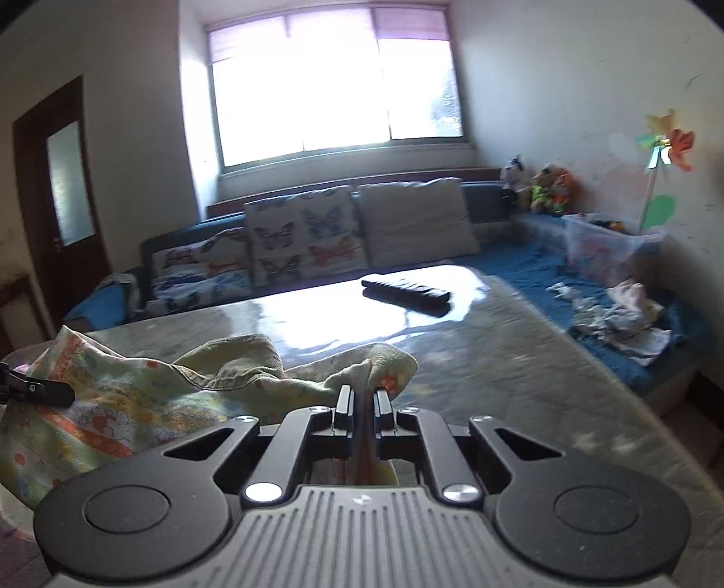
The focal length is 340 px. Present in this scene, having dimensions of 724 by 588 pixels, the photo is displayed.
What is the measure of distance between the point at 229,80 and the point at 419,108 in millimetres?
1559

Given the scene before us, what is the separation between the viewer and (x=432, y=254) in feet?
5.57

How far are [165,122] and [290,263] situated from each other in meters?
1.22

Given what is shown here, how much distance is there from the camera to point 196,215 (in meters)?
1.79

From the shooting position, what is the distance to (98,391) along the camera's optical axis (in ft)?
0.62

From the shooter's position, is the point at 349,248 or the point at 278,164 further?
the point at 278,164

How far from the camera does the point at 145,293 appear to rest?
1601 mm

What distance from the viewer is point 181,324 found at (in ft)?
1.67

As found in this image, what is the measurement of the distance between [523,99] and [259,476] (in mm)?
2275

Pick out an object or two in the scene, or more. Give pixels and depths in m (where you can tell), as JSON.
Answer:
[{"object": "black remote control", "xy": [407, 294], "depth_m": 0.479}, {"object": "garment", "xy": [136, 407], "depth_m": 0.195}, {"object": "clear plastic box", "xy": [607, 244]}, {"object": "blue sofa", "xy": [521, 267], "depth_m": 1.396}]

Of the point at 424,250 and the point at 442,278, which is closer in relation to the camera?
the point at 442,278

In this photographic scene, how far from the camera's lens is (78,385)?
0.605 feet

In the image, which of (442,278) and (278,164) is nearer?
(442,278)

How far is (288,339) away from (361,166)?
224.4cm

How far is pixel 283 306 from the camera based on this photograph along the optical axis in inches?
20.39

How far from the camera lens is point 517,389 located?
274mm

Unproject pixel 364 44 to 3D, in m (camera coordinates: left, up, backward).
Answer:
(-0.013, 2.154, -2.054)

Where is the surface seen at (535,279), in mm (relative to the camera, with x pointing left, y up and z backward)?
(-714, 141, -1248)
